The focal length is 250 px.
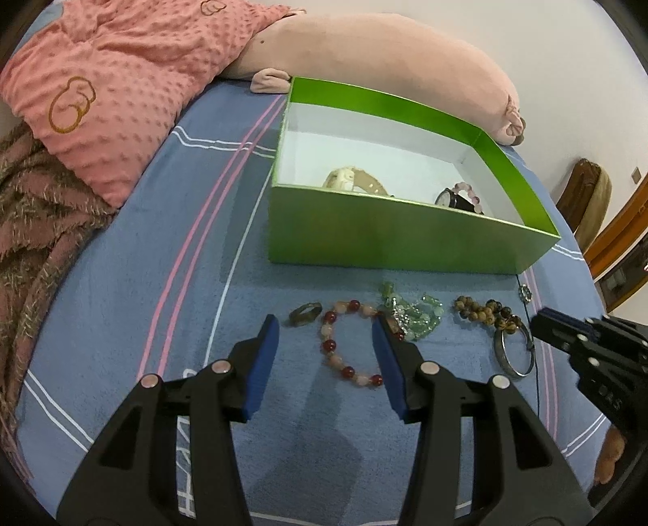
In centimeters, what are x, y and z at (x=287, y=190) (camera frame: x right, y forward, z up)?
(-1.8, 11.9, 3.3)

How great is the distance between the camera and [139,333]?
0.406 feet

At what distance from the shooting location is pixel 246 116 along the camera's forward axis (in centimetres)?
29.3

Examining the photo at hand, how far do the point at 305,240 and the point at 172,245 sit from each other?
0.105 meters

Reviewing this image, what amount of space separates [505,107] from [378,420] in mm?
585

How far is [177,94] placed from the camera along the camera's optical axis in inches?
9.06

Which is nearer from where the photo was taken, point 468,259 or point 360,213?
point 360,213

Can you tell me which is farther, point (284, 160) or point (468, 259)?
point (284, 160)

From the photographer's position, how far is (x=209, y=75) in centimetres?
28.7

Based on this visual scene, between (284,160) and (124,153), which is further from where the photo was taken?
(284,160)

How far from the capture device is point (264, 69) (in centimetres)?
31.7

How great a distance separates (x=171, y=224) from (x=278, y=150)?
0.113 m

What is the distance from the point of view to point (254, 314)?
5.96 inches

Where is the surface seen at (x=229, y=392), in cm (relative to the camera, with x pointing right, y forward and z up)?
(-3.0, 6.7, -4.3)

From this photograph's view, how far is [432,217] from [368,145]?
0.195 meters

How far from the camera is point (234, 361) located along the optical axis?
0.080m

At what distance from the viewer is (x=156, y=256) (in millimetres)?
157

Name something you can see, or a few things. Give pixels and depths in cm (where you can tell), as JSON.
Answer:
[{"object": "red-and-pink bead bracelet", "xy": [352, 344]}, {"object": "small ring", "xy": [306, 314]}, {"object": "blue bedsheet", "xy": [162, 324], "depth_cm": 13.2}]
